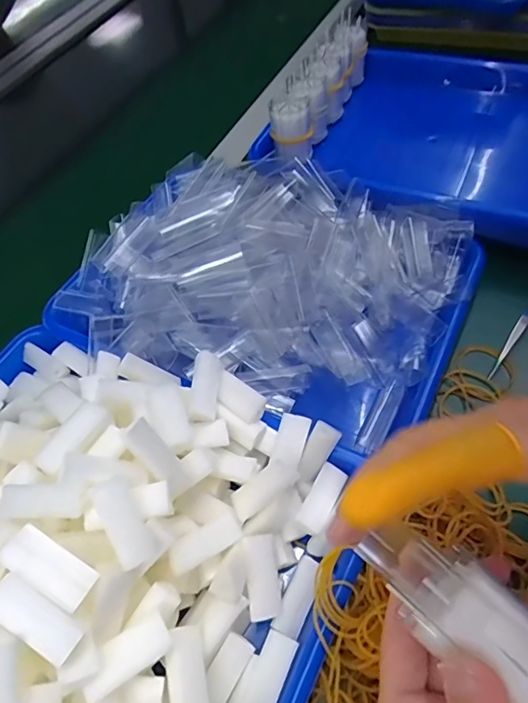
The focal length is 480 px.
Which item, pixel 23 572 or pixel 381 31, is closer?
pixel 23 572

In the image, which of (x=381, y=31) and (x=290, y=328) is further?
(x=381, y=31)

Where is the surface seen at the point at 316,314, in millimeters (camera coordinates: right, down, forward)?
(41, -29, 376)

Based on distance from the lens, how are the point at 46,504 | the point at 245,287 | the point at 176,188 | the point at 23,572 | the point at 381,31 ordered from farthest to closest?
the point at 381,31
the point at 176,188
the point at 245,287
the point at 46,504
the point at 23,572

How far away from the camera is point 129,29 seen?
6.537 feet

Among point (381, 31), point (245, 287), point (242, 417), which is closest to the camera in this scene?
point (242, 417)

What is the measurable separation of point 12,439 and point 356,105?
1.923ft

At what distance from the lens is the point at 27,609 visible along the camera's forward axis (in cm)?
22.0

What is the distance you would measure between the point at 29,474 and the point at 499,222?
0.412 m

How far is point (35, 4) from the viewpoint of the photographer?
1.482 m

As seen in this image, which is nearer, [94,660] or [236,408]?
[94,660]

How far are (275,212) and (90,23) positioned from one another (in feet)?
6.335

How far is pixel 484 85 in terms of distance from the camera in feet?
1.887

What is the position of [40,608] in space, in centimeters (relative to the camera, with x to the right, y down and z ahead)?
(-10.2, 11.8, 22.2)

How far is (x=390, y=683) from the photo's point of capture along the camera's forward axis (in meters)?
0.207

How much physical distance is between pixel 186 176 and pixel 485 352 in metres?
0.316

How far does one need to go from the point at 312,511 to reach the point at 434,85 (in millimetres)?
543

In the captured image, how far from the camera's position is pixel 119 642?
0.788ft

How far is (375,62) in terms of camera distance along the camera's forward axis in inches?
23.34

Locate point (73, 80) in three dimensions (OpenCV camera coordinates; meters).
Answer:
(-0.785, -1.117, 1.989)

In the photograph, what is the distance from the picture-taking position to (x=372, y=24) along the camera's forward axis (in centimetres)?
71.5

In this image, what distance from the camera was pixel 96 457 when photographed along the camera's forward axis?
0.272 meters

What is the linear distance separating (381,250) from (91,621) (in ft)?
1.083
